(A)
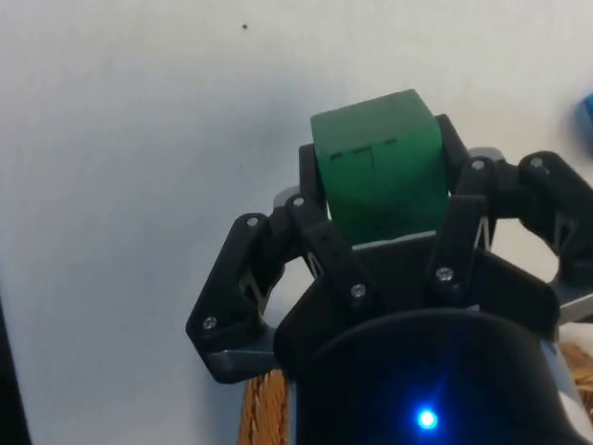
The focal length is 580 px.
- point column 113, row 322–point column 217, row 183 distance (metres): 0.139
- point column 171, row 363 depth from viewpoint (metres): 0.453
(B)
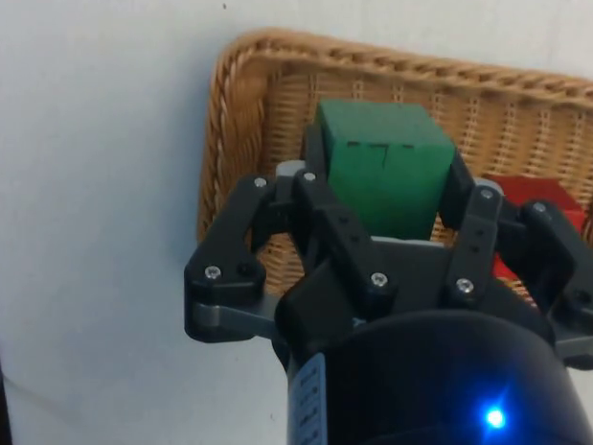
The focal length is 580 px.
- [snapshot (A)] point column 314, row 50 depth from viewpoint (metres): 0.351
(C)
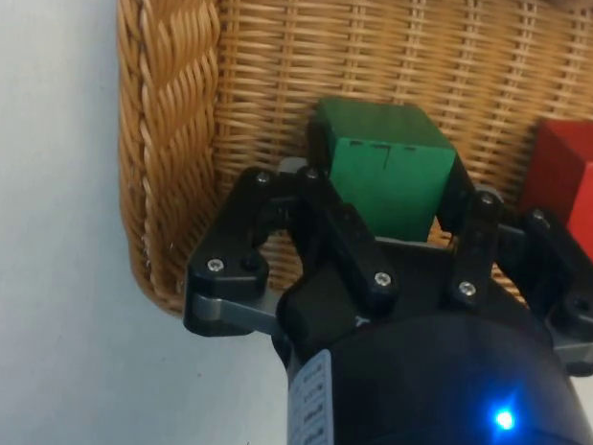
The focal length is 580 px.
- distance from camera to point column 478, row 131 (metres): 0.283
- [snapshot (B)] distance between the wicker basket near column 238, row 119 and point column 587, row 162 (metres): 0.238
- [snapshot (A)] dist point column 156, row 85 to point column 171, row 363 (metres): 0.216
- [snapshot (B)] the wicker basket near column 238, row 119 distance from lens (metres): 0.348
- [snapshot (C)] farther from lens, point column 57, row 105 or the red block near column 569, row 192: point column 57, row 105
